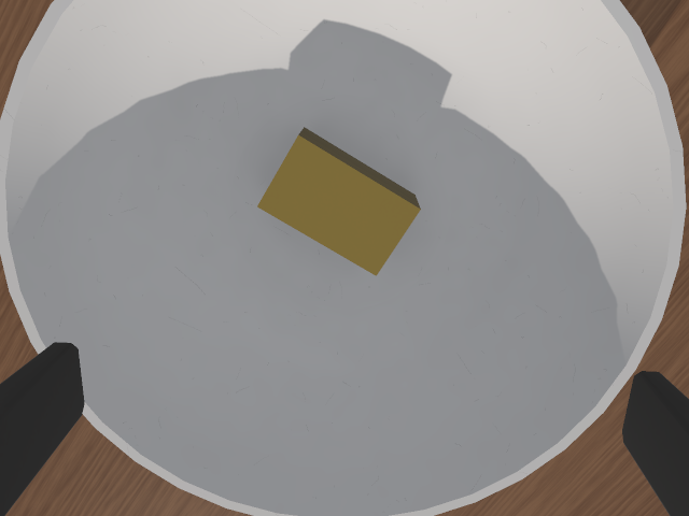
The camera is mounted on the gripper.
The bowl @ <289, 324> vs the block @ <339, 202>: is the first one farther from the camera?
A) No
B) Yes
B)
Which is farther away in this picture, the surface at <86, 378> or the surface at <635, 441>?
A) the surface at <86, 378>
B) the surface at <635, 441>
A)
distance camera the surface at <452, 23>
A) 90 millimeters
B) 165 millimeters
B)
Is the surface at <608, 479> set back farther from the camera than the surface at <532, 304>?
A) No
B) Yes
B)
what is distance of the surface at <553, 30> to the camera
A) 670 millimeters
B) 151 millimeters
C) 408 millimeters
D) 248 millimeters
B)
